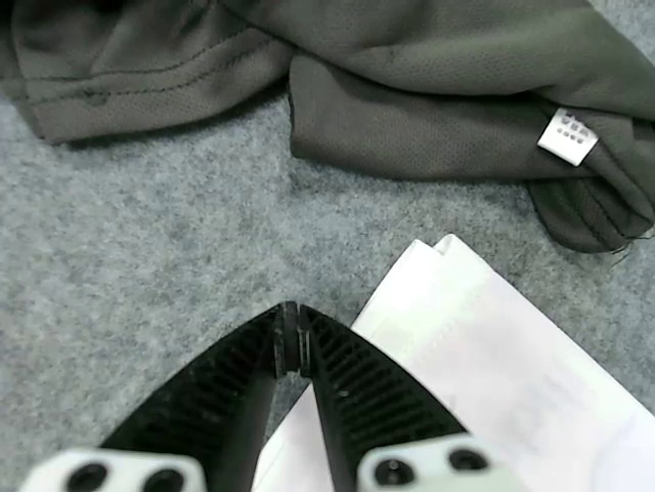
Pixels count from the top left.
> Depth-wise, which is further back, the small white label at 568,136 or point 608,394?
Point 608,394 is the more distant one.
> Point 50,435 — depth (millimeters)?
Looks like 139 mm.
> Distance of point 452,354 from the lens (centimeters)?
15.5 cm from the camera.
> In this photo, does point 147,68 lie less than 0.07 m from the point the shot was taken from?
No.
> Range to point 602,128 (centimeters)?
About 13.9 cm from the camera.
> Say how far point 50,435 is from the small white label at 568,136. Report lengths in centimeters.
Just about 17.9 cm.
